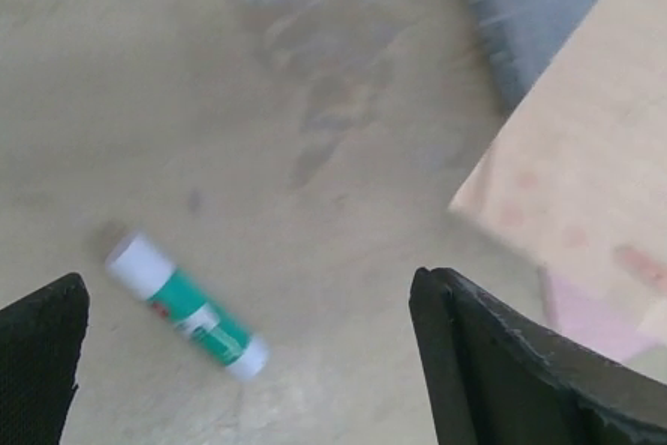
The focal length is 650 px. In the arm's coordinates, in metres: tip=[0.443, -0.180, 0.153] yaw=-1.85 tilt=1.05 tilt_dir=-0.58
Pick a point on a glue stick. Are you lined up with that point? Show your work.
Glue stick: at (137, 265)
Where the gripper would land if lowered straight down: (127, 270)
Offset right in the picture ~ 0.004 m
Offset up in the picture ~ 0.002 m
Picture right, in the arm's axes = (cos(yaw), sin(yaw)) = (cos(-1.85), sin(-1.85)) = (-0.276, -0.961)
Picture up, in the arm's axes = (-sin(yaw), cos(yaw)) = (0.961, -0.276)
Move = offset right * picture right + offset up * picture up = 0.004 * (-0.276, -0.961) + 0.002 * (0.961, -0.276) = (0.001, -0.004) m
New position = tip + move = (0.443, -0.180) + (0.001, -0.004) = (0.444, -0.184) m
Distance to move = sqrt(0.001**2 + (-0.004)**2) = 0.004 m
Lined up (within 0.02 m)? 0.004 < 0.02, so yes
